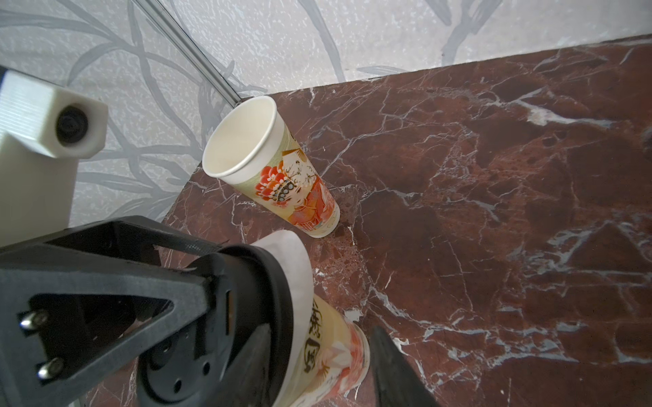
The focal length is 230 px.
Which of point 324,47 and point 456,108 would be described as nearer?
point 456,108

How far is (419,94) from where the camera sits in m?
0.356

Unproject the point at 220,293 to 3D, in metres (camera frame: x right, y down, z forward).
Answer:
(-0.046, 0.039, 0.107)

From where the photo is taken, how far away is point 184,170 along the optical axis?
0.667 m

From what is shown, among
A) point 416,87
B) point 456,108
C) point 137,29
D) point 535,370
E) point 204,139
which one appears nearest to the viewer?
point 535,370

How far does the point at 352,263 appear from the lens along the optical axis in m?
0.284

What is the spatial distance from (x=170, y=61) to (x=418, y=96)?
0.620m

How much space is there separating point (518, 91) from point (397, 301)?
0.280 metres

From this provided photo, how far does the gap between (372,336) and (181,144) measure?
72.2cm

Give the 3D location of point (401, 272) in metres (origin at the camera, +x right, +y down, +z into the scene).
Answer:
(0.091, 0.069, 0.253)

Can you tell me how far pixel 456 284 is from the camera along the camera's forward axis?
224 millimetres

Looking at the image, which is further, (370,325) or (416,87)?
(416,87)

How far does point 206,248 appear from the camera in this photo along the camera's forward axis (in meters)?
0.152

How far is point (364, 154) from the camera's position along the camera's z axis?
355 mm

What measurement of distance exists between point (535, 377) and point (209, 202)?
548mm

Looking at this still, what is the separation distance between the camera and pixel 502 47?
0.327 metres

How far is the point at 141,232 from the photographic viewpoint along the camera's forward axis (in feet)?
0.497
